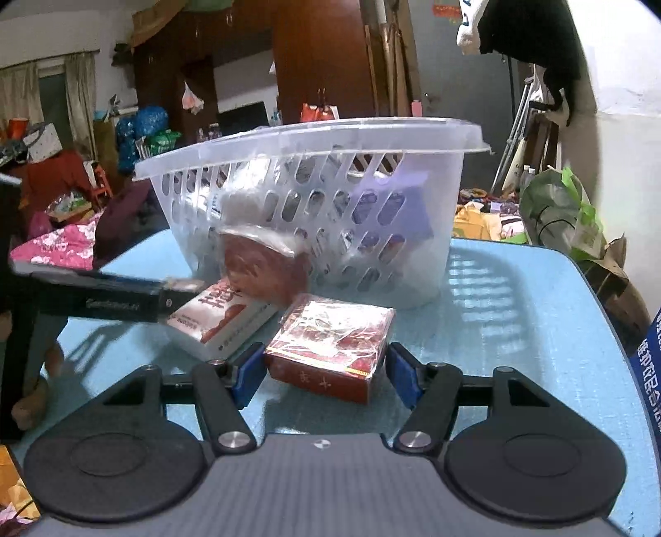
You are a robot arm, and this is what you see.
[INFO] camera-nearest of the point at x=106, y=186 and the table located at x=517, y=314: the table located at x=517, y=314
[INFO] distance the point at x=527, y=466 to the point at x=174, y=102: 11 feet
[INFO] green plastic bag pixel: x=562, y=215
[INFO] distance from the point at x=108, y=179 to the red wrapped box located at x=331, y=343: 12 feet
